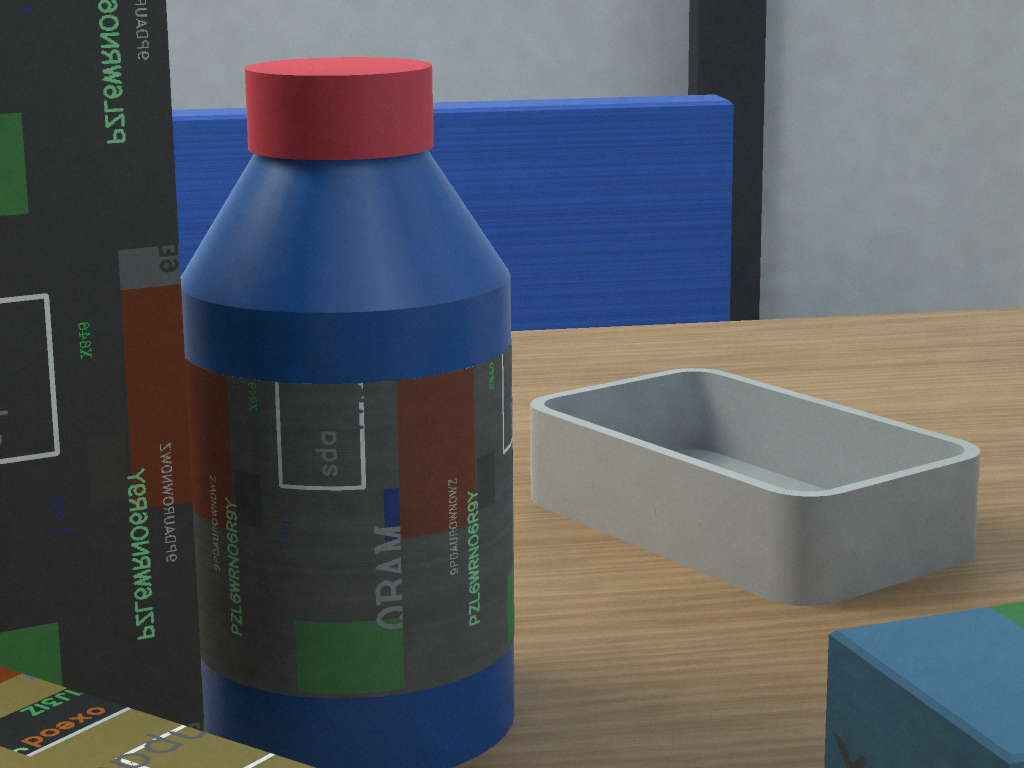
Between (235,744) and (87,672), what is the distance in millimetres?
83

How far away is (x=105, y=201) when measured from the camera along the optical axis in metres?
0.26

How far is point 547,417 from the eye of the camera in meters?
0.45

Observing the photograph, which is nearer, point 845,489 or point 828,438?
point 845,489

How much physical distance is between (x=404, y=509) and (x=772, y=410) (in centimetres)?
17.7

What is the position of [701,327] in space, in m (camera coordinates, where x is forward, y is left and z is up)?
(0.633, -0.060, 0.018)

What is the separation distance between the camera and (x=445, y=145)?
2.03m

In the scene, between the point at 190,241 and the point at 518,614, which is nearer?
the point at 518,614

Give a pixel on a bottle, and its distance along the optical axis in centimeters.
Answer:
[351, 434], 30.6 centimeters

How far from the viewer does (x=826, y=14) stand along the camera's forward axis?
2.74 meters

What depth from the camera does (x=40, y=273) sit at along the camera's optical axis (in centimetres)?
25.3

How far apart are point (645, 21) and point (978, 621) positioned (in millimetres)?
2536

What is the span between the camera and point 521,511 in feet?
1.49

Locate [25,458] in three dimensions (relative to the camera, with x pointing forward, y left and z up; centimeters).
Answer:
(25.8, 6.3, -1.0)

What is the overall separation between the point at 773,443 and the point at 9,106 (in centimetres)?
26.1

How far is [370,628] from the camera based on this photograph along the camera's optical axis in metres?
0.31

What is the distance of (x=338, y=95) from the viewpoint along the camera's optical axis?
0.30 metres

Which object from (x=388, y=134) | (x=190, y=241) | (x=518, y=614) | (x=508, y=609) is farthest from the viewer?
(x=190, y=241)
